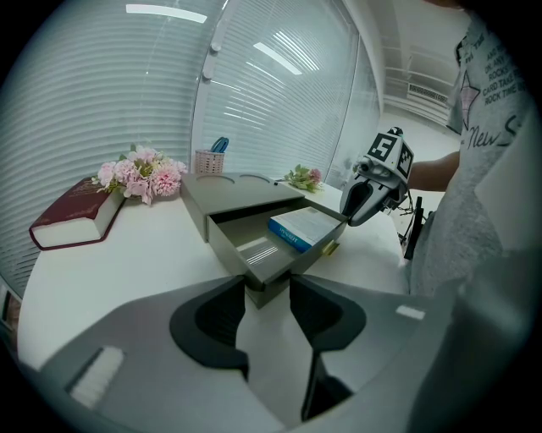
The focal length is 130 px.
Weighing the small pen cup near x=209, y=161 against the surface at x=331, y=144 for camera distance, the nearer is the small pen cup near x=209, y=161.
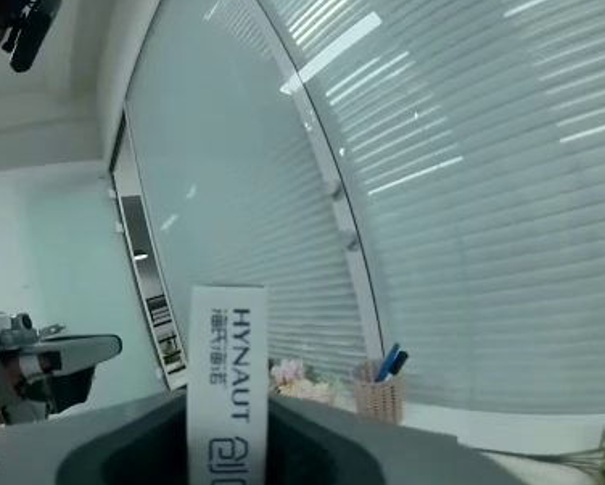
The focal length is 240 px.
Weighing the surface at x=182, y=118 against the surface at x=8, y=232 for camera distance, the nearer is the surface at x=182, y=118.
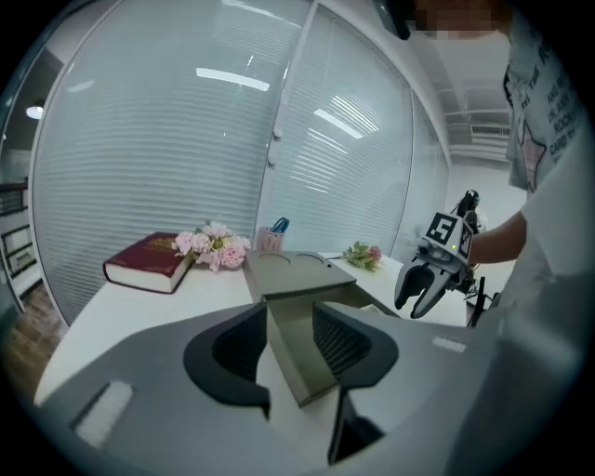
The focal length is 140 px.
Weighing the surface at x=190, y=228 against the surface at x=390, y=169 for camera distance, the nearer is the surface at x=190, y=228.
